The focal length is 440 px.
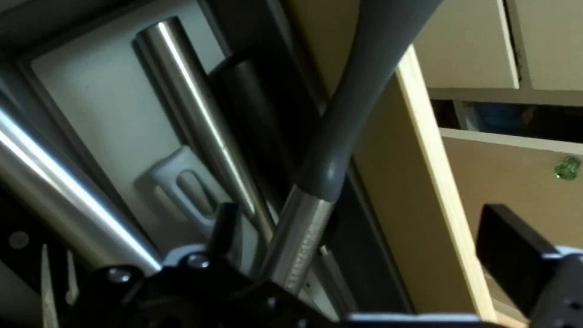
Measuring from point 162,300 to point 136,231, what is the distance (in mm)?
60

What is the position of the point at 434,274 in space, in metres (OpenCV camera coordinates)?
(0.077, 0.060, 0.241)

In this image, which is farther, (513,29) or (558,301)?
(513,29)

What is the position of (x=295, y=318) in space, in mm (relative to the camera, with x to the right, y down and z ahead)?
(1, 30, 86)

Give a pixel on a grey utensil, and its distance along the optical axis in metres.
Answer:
[357, 102], 0.169 metres

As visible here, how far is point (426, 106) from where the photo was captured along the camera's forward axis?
0.18 meters

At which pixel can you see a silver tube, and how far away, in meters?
(41, 173), 0.143 meters

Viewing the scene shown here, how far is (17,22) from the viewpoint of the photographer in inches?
5.71

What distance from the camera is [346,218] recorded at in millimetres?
252

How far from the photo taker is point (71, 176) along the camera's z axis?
0.486 ft

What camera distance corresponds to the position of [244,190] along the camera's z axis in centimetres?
21.5

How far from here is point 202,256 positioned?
114mm

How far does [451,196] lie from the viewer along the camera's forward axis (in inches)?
7.94

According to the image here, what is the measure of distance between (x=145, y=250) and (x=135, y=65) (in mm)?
91

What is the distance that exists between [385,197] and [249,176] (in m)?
0.07

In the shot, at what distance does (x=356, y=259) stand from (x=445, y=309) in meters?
0.06

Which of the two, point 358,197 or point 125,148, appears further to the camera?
point 358,197

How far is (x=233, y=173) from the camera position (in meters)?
0.21

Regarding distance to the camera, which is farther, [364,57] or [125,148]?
[125,148]
